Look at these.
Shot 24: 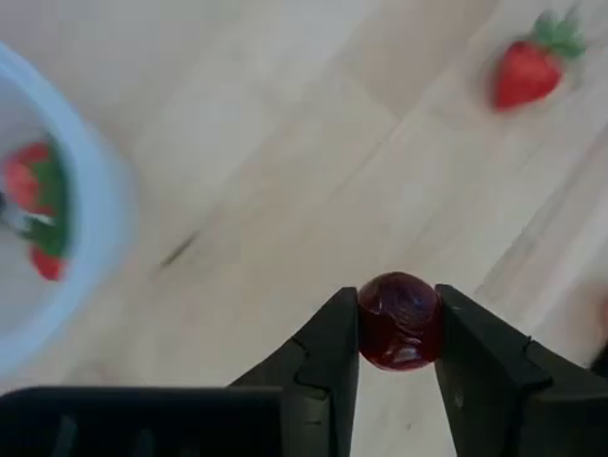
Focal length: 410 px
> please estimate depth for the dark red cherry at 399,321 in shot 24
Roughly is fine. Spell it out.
nine centimetres
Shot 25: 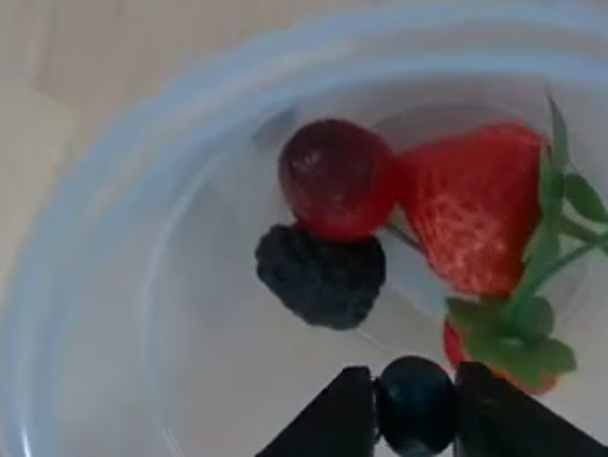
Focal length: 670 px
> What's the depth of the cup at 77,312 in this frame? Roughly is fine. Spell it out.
eighteen centimetres
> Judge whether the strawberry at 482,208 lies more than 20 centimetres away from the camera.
no
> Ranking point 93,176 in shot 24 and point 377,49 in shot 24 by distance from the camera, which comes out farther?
point 377,49 in shot 24
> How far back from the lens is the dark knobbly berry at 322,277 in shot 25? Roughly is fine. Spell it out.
thirteen centimetres
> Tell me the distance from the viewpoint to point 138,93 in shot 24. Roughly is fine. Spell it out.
twenty-one centimetres
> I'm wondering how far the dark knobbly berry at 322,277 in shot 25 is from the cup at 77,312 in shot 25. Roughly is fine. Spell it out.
eight centimetres
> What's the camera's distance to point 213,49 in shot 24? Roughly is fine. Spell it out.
twenty-one centimetres
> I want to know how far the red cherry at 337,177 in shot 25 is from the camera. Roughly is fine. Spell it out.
thirteen centimetres
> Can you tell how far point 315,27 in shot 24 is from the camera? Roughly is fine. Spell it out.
twenty-one centimetres
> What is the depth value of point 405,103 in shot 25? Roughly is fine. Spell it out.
fourteen centimetres
